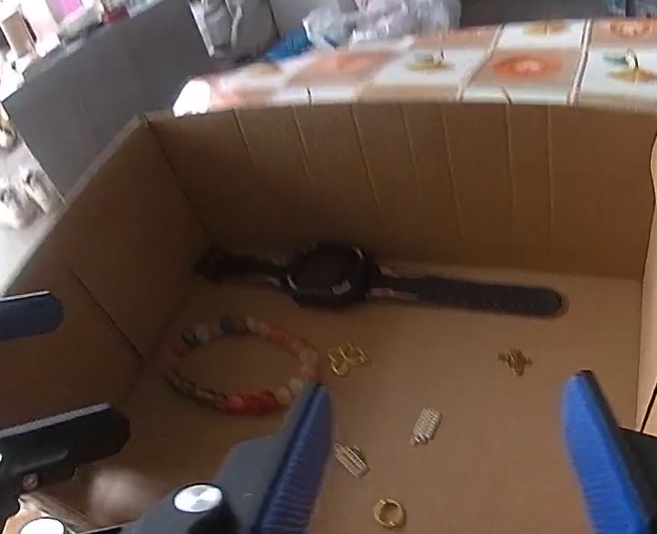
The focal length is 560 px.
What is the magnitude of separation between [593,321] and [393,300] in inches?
4.42

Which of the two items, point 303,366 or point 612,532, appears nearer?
point 612,532

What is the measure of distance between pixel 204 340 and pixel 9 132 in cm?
217.3

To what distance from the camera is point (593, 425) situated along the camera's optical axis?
0.303 ft

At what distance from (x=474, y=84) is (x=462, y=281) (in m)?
0.231

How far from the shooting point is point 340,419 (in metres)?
0.276

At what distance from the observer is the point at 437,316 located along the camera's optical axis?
0.299 metres

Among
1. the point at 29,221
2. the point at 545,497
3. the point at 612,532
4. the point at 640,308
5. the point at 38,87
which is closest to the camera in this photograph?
the point at 612,532

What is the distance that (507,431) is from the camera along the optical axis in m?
0.243

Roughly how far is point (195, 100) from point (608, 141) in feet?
1.601

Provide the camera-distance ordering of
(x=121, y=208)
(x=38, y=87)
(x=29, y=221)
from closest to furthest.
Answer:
(x=121, y=208)
(x=38, y=87)
(x=29, y=221)

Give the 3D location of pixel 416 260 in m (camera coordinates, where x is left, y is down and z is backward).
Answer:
(-0.052, -0.004, -0.326)

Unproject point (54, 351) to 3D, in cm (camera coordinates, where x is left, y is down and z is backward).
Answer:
(15.2, 4.6, -27.8)

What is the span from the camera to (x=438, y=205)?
0.290m

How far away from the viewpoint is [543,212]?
0.266m

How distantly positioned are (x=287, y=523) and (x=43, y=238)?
0.244 m

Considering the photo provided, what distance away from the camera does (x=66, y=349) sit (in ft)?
0.939

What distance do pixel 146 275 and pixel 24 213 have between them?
142.3 centimetres

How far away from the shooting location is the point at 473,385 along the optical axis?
265mm

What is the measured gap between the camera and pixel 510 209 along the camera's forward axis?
0.892ft

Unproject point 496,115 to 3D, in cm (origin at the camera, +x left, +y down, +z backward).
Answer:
(-7.4, -6.9, -23.7)

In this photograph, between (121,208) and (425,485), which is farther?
(121,208)

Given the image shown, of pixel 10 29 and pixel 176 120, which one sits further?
pixel 10 29
